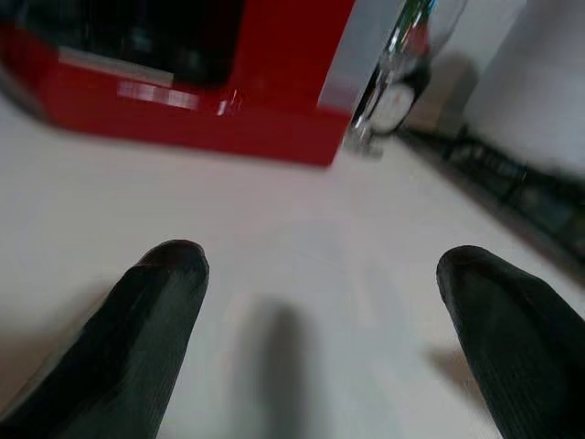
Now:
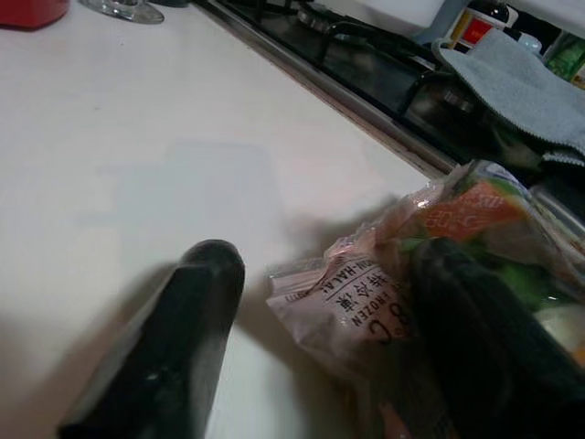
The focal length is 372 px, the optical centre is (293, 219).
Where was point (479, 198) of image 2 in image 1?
out of view
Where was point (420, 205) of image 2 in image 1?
out of view
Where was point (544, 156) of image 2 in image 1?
out of view
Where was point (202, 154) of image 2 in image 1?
hidden
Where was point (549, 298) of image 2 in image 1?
out of view
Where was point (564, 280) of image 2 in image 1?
out of view
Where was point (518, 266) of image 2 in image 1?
out of view
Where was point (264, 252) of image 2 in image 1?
hidden
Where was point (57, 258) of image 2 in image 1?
[406, 339]
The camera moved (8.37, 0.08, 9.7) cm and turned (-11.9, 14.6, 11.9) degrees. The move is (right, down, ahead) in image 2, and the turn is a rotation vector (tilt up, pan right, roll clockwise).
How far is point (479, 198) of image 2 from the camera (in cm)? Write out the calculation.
Match in image 1: out of view, so can't triangulate
Depth ~ 11.5 cm
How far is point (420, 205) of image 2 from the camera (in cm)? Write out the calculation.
Match in image 1: out of view, so can't triangulate
Depth ~ 12.8 cm
